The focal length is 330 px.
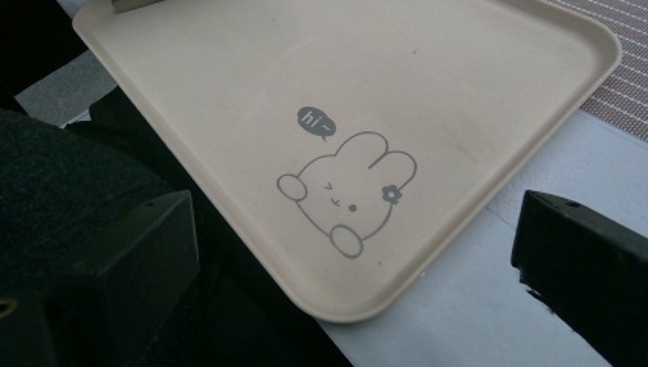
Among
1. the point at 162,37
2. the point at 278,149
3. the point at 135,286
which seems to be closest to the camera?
the point at 135,286

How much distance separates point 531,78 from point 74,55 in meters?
1.512

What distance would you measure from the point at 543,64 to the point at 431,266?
16.3 centimetres

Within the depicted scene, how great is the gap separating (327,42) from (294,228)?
0.157 meters

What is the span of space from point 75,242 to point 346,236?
174 millimetres

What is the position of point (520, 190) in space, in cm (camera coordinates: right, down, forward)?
(11.1, 0.4, 18.6)

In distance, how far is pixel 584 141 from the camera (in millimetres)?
196

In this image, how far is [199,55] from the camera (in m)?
0.273

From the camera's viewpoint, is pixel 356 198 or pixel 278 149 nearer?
pixel 356 198

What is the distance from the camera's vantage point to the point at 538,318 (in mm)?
156

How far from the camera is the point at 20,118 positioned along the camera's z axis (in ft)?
0.826

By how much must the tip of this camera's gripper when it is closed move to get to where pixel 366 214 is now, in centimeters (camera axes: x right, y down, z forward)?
(1.5, 1.1, 7.6)

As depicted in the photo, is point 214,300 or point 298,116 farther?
point 298,116

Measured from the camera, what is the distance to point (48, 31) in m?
1.111

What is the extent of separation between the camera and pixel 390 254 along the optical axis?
0.176m

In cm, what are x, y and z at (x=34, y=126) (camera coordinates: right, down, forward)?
(-21.8, -4.3, 24.9)

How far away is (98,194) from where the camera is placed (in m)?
0.229

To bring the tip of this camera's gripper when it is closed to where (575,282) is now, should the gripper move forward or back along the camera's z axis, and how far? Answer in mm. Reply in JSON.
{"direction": "back", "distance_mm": 36}

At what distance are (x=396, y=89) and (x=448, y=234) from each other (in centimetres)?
11.0

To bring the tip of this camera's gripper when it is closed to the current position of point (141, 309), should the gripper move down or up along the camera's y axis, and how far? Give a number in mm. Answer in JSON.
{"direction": "down", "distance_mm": 19}

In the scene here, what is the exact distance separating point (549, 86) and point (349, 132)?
13.4cm

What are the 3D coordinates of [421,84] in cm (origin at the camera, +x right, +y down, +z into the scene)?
(6.7, -6.8, 22.9)

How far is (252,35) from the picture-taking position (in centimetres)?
27.7

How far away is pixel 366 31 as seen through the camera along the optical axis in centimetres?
26.2

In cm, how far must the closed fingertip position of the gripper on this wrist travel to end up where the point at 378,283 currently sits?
7.5

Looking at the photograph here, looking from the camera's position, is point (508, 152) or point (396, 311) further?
point (508, 152)

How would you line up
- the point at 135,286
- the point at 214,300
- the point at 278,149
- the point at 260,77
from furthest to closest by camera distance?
the point at 260,77 → the point at 278,149 → the point at 214,300 → the point at 135,286
